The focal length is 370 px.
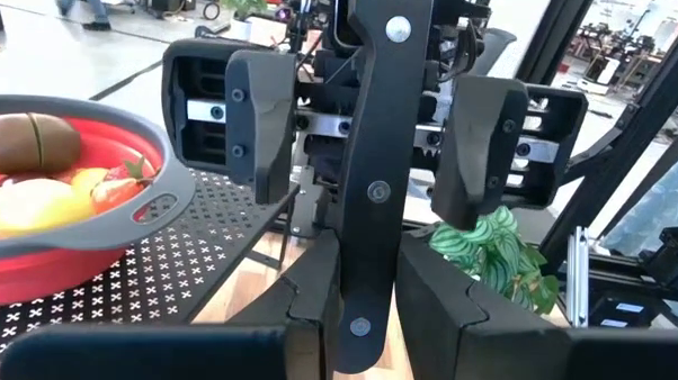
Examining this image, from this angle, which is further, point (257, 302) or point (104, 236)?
point (104, 236)

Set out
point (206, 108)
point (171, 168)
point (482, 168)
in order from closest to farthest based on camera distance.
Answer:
point (482, 168), point (206, 108), point (171, 168)

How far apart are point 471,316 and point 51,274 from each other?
254 millimetres

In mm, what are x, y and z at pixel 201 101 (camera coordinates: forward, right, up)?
(164, -62, 40)

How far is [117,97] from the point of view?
8.975ft

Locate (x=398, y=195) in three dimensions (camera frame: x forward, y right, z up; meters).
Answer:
(0.093, 0.015, -0.001)

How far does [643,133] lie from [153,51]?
14.266 ft

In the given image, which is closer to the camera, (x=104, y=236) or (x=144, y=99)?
(x=104, y=236)

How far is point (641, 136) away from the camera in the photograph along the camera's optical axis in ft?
1.581

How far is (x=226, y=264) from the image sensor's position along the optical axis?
305 millimetres

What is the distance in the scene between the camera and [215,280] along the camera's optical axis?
289mm

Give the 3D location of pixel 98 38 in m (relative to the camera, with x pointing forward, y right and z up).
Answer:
(3.819, -2.554, 1.608)

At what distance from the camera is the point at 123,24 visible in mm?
4492

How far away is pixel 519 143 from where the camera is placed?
0.543 feet

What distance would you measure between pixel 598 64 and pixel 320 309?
5331 millimetres

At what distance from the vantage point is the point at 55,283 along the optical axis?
0.226 m

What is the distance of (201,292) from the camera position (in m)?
0.275

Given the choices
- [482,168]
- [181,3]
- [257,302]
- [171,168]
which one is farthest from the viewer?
[181,3]

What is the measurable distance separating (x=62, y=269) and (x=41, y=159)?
106 mm

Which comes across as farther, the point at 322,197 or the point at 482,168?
the point at 322,197

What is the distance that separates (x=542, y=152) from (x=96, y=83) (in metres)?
3.498

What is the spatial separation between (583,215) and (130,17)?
5.802 meters

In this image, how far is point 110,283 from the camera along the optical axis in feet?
0.864
